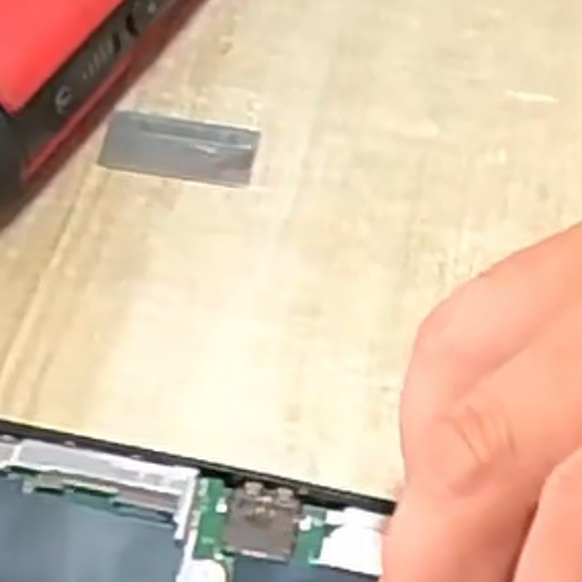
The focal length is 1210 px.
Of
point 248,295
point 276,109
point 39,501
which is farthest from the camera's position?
point 276,109

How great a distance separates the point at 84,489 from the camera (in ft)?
0.761

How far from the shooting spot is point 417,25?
33.8cm

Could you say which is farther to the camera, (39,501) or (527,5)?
(527,5)

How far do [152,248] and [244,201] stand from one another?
26 millimetres

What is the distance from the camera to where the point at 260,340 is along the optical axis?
275 millimetres

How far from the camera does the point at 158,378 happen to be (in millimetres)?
268

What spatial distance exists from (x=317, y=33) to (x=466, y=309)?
15.3 centimetres

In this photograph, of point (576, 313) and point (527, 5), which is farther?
point (527, 5)

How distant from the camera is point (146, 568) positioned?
0.734 ft

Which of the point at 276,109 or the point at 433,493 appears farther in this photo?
the point at 276,109

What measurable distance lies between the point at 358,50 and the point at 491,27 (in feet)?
0.131

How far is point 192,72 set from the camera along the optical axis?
1.064 feet

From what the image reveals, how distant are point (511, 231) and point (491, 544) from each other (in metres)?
0.126

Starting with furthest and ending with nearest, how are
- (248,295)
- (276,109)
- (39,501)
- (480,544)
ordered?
(276,109) → (248,295) → (39,501) → (480,544)

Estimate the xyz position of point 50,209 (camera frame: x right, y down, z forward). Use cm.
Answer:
(-5.8, -2.0, 29.2)

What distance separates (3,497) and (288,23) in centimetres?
16.5

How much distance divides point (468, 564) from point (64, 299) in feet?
0.414

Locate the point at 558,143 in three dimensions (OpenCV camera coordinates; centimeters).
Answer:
(7.0, -3.8, 31.6)

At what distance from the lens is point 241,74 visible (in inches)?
12.79

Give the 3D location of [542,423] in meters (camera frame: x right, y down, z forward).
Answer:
(0.037, 0.019, 0.183)

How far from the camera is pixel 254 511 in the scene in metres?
0.232

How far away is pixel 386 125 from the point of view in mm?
315
